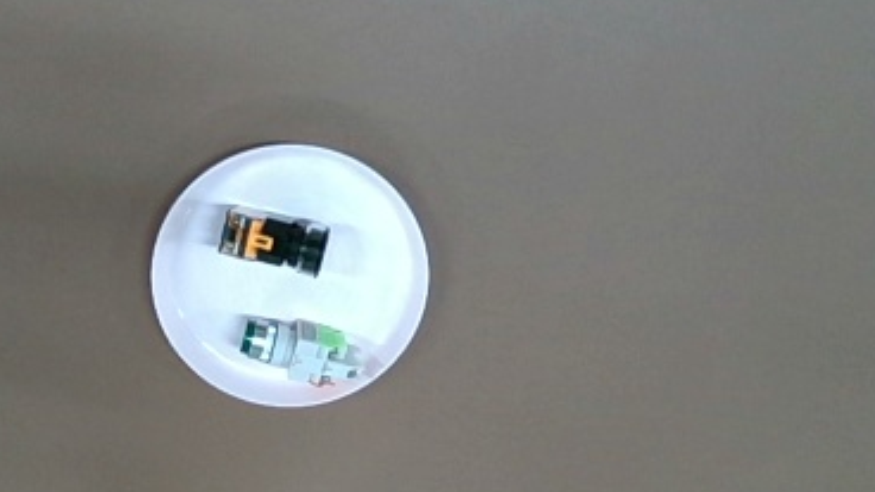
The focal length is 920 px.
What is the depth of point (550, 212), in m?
0.62
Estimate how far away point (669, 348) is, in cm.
65.2
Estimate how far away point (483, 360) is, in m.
0.65
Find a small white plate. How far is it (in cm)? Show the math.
Pixel: (372, 288)
Endpoints: (153, 275), (429, 275)
Apparent size = 429 - 153 = 276 px
Physical size ≈ 18.3 cm
Depth = focal length · physical size / apparent size = 920 · 18.3 / 276 = 61.0 cm
